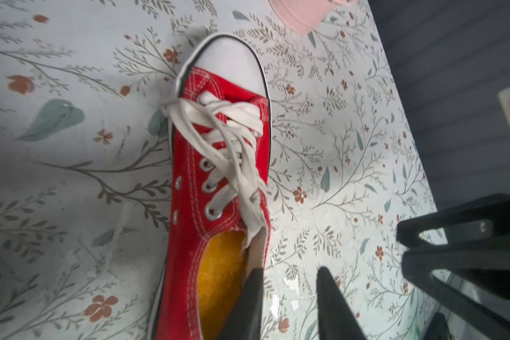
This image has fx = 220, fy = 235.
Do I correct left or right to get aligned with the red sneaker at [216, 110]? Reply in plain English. Easy: left.
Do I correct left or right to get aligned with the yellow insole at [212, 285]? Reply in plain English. Easy: left.
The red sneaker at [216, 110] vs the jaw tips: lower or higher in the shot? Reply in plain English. The red sneaker at [216, 110] is higher in the shot.
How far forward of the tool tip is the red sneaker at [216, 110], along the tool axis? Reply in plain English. Close to 8.3 cm.
